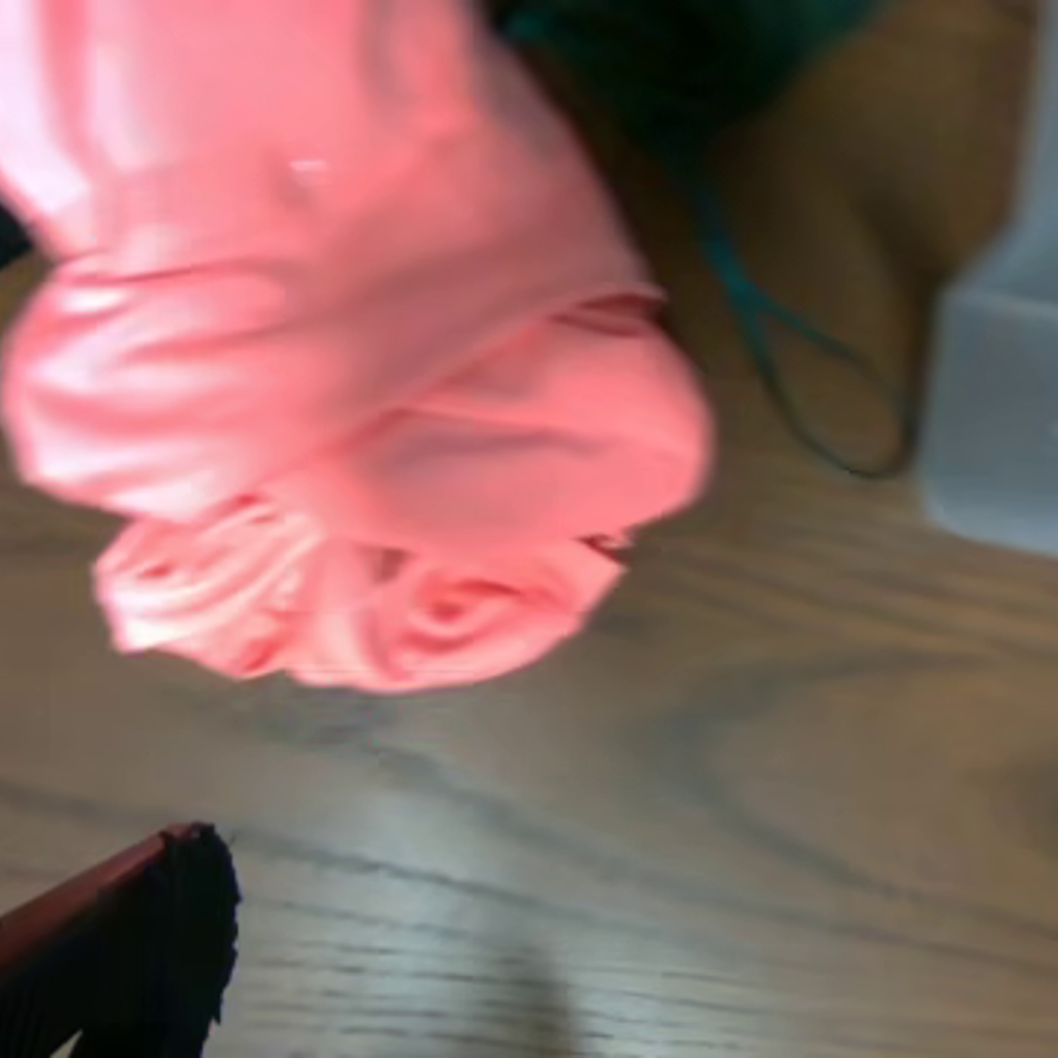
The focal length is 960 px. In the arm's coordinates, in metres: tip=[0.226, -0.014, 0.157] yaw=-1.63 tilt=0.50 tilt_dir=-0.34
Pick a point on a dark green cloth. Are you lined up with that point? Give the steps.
Dark green cloth: pixel (692, 60)
Where the gripper would land: (572, 666)
Error right in the image ≈ 0.024 m
Error up in the image ≈ 0.147 m
Image right, in the arm's axes = (cos(yaw), sin(yaw)) = (cos(-1.63), sin(-1.63)) = (-0.059, -0.998)
Image up, in the arm's axes = (-sin(yaw), cos(yaw)) = (0.998, -0.059)
Move = error right × image right + error up × image up = 0.024 × (-0.059, -0.998) + 0.147 × (0.998, -0.059) = (0.145, -0.033) m
Goal = tip + move = (0.226, -0.014) + (0.145, -0.033) = (0.371, -0.047) m
Length of the move = √(0.145² + (-0.033)²) = 0.149 m
Lined up (within 0.02 m)? 0.149 ≥ 0.02, so no
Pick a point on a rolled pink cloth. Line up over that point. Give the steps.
Rolled pink cloth: pixel (357, 324)
Where the gripper would land: (572, 666)
Error right in the image ≈ -0.050 m
Error up in the image ≈ 0.081 m
Image right, in the arm's axes = (cos(yaw), sin(yaw)) = (cos(-1.63), sin(-1.63)) = (-0.059, -0.998)
Image up, in the arm's axes = (-sin(yaw), cos(yaw)) = (0.998, -0.059)
Move = error right × image right + error up × image up = -0.050 × (-0.059, -0.998) + 0.081 × (0.998, -0.059) = (0.084, 0.045) m
Goal = tip + move = (0.226, -0.014) + (0.084, 0.045) = (0.310, 0.031) m
Length of the move = √(0.084² + 0.045²) = 0.095 m
Already lined up (within 0.02 m)? 0.095 ≥ 0.02, so no
